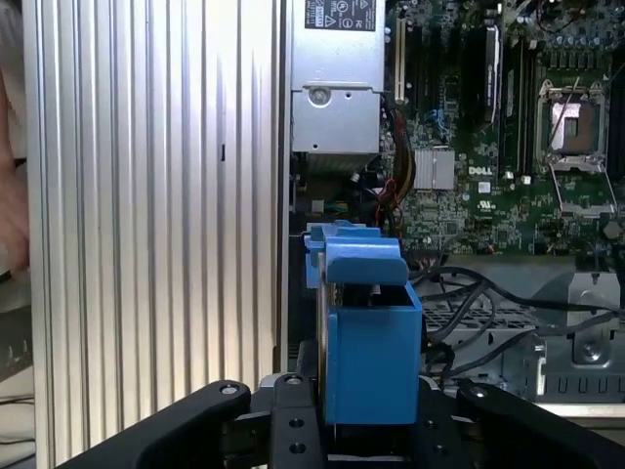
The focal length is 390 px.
How far apart are point [80, 117] and the carrier at pixel [365, 343] in real space, point to point? Use centimetres. No need to be exact.
46 centimeters
From the camera's point of view, is point [460, 64] more than 20 centimeters away? (Y/N)
Y
Can you tell how far point [227, 349] is from the camera? Use centimetres. No need to be exact.
44 centimeters
distance from camera to the carrier at pixel [365, 343]? Use centimetres. No need to be exact.
9 centimeters
If you measured from the camera, would point [280, 352] or point [80, 117] be closer?
point [280, 352]
